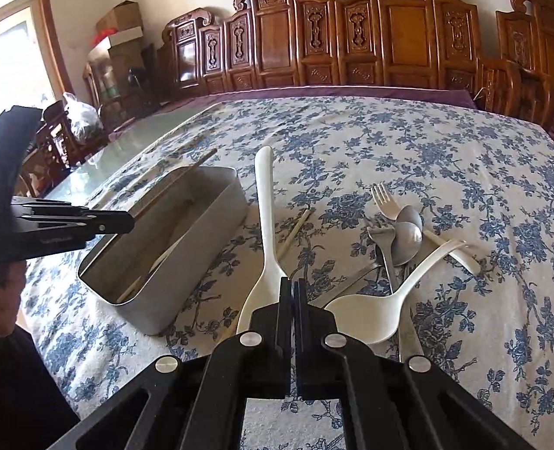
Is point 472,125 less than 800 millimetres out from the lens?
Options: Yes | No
Yes
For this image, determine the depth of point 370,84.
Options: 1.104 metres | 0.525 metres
1.104 metres
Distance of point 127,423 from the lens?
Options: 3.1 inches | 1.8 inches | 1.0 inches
1.8 inches
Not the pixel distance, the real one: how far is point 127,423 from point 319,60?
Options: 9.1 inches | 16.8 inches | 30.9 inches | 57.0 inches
57.0 inches
